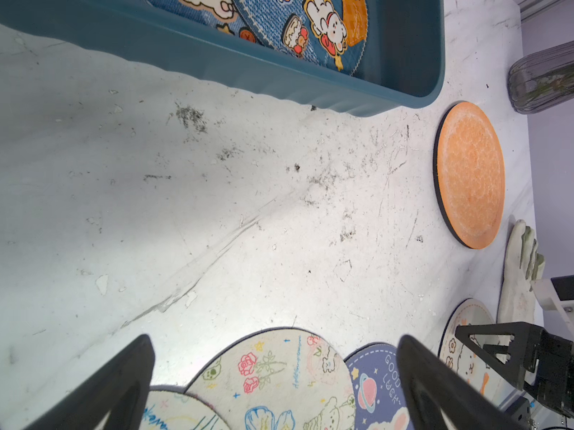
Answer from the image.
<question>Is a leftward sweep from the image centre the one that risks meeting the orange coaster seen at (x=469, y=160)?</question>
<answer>no</answer>
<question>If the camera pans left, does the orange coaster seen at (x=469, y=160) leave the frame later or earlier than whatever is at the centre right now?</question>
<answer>earlier</answer>
